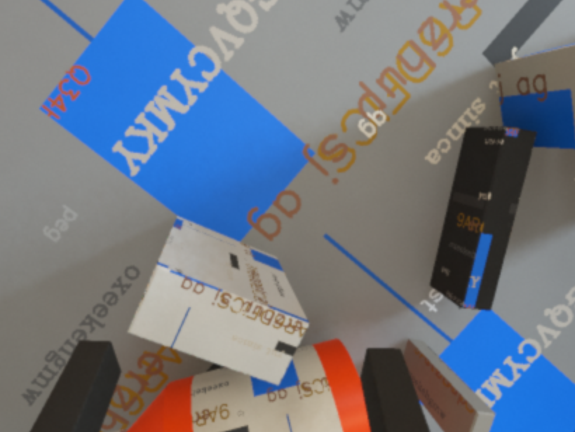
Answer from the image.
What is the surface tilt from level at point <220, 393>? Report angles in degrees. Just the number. 74
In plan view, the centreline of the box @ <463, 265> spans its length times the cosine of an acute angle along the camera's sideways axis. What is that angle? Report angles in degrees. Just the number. 81
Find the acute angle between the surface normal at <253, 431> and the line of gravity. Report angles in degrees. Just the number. 36
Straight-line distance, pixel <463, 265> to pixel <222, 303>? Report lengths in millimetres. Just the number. 141
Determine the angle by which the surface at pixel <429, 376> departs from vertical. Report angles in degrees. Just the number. 0
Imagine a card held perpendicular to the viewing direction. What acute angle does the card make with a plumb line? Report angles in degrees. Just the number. 74
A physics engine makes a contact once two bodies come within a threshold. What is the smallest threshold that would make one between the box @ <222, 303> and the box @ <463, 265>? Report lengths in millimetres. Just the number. 96
